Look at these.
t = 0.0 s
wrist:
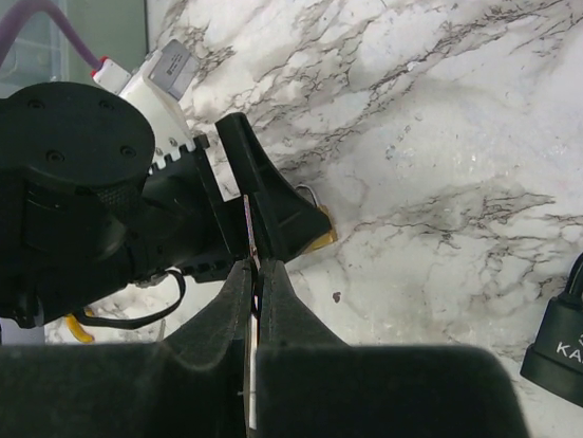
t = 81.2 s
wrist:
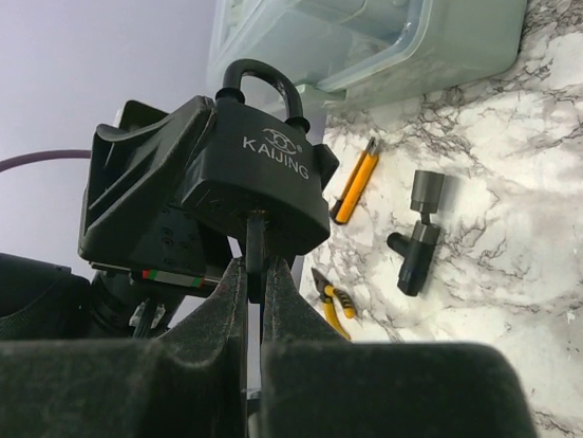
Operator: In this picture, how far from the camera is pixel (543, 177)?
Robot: Looks like 12.5 inches.
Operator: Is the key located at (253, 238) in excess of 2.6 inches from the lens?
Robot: yes
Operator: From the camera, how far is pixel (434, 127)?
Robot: 17.6 inches or so.
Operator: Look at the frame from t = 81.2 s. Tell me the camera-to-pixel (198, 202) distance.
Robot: 5.8 inches, roughly.
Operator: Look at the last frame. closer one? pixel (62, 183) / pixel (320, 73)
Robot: Pixel (320, 73), it seems.
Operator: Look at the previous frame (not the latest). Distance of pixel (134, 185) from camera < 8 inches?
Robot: yes
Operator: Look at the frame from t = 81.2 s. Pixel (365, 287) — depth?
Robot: Depth: 21.2 inches.
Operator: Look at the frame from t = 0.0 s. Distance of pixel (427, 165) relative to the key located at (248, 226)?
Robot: Best guess: 5.3 inches.
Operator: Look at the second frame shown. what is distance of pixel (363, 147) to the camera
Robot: Close to 23.1 inches.
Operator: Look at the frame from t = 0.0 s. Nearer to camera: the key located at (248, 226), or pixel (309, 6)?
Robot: Closer: the key located at (248, 226)
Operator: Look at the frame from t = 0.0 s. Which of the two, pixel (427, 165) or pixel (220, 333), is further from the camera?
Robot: That would be pixel (427, 165).
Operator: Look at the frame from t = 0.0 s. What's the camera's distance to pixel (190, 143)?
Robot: Its depth is about 10.1 inches.
